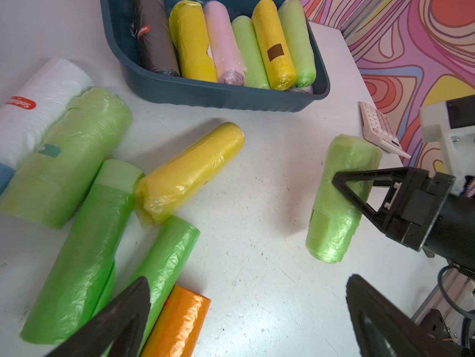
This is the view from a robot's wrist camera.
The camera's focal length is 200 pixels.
Prompt: In the camera view, does sliding the pale green roll seen at (352, 155) away from the pink roll seen at (228, 60) mean moving it right or left?
Response: Right

Prompt: If the camera pans right, does the dark teal storage box seen at (158, 88) leave the frame earlier or later than whatever is at the centre right now?
Response: Earlier

